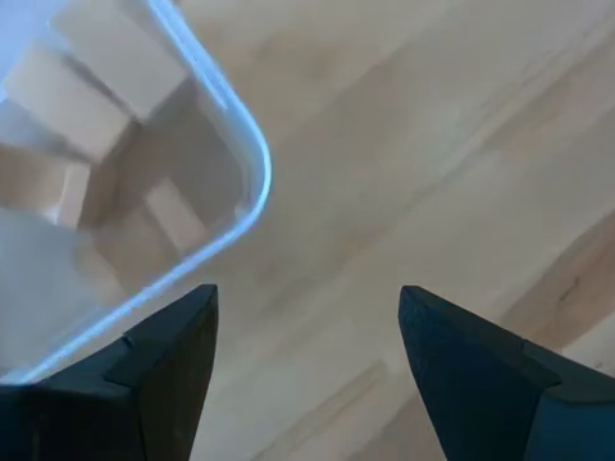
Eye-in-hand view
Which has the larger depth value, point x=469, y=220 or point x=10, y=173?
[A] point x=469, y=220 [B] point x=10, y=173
[A]

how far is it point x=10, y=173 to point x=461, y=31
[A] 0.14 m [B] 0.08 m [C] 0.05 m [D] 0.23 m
[D]

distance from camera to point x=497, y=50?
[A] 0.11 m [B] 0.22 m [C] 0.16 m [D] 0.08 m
[B]

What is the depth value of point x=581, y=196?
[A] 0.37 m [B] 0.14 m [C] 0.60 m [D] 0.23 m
[D]

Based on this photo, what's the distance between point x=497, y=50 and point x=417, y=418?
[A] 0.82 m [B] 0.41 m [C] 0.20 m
[C]

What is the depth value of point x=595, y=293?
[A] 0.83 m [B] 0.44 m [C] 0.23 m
[C]

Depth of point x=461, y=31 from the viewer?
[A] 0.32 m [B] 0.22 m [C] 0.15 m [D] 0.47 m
[B]

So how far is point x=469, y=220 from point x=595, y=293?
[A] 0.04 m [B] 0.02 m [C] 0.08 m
[C]

